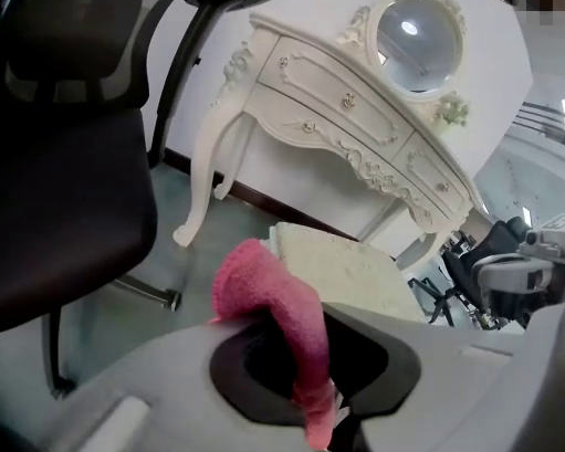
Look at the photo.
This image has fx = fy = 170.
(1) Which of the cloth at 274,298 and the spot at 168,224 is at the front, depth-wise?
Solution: the cloth at 274,298
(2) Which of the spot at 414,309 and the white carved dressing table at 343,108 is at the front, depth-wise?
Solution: the spot at 414,309
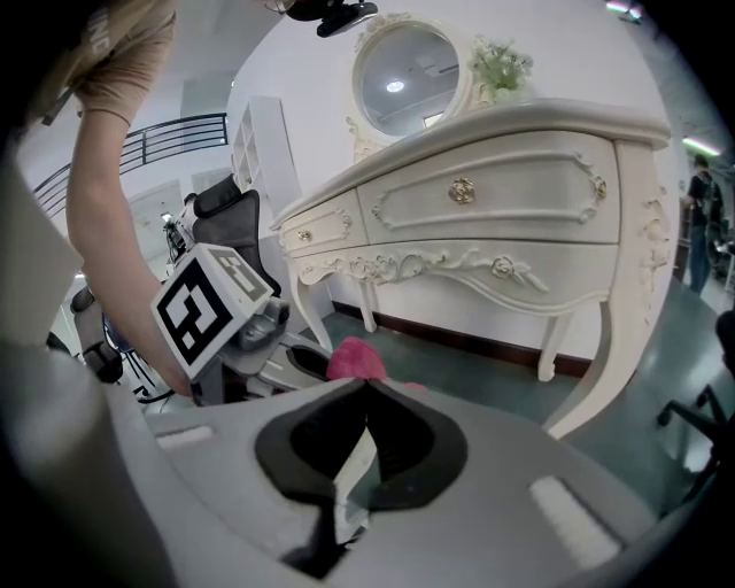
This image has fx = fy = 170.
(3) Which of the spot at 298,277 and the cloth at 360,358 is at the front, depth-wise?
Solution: the cloth at 360,358
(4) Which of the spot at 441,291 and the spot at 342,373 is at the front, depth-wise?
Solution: the spot at 342,373
